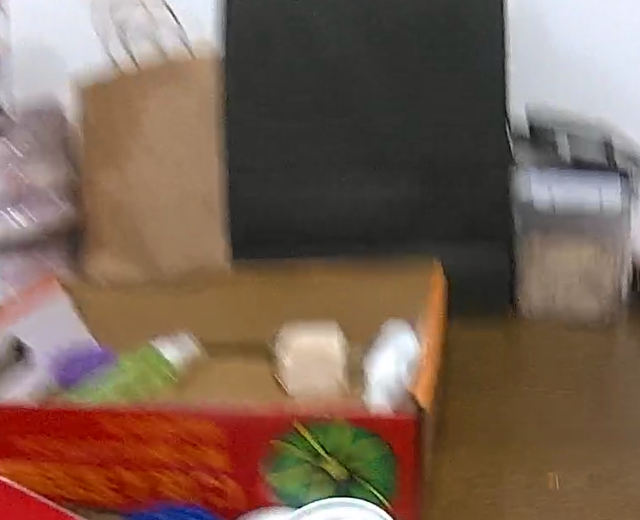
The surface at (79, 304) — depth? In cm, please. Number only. 53.8
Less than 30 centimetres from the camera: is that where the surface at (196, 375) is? nope
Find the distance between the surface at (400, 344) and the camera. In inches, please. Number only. 17.1
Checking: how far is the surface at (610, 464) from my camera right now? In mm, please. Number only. 314
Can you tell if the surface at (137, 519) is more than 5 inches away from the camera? yep
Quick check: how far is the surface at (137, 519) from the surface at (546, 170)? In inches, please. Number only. 16.3
